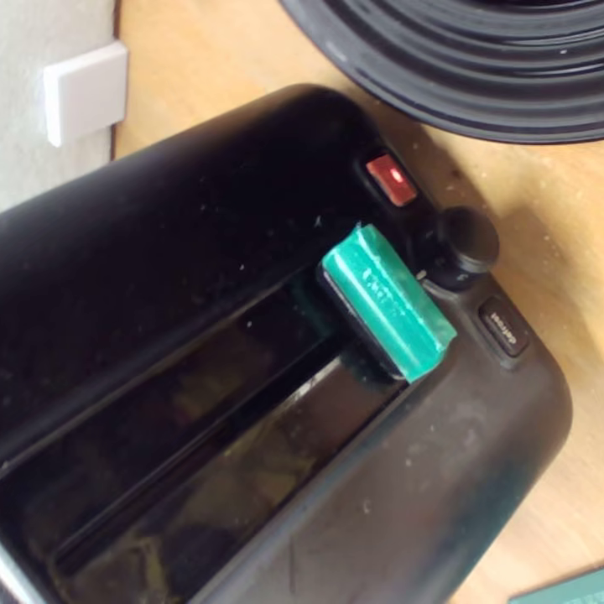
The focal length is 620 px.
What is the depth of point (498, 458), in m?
0.269
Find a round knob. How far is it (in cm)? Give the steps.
Position in the image: (464, 242)
Edges: (461, 206), (461, 288)
Size in pixels = 288 - 206 = 82 px
Physical size ~ 3.8 cm
Depth = focal length * physical size / size in pixels = 620 * 3.8 / 82 = 28.7 cm
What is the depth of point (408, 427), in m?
0.245
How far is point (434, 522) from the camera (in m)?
0.242
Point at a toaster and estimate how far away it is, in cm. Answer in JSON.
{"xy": [95, 277], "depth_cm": 20.5}
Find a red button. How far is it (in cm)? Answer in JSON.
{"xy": [392, 179], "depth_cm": 29.0}
